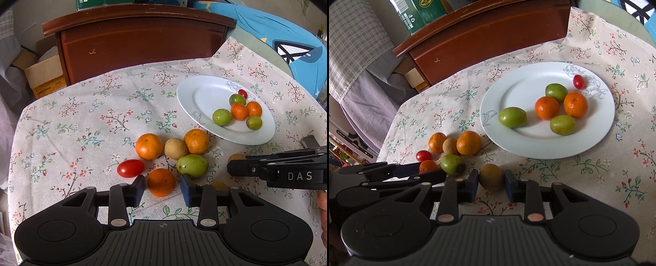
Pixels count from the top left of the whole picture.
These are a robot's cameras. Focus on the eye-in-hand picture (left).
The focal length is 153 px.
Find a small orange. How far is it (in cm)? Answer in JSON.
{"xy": [161, 182], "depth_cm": 14.8}
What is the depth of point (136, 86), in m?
0.293
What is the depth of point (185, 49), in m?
0.356
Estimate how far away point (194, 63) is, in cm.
38.3
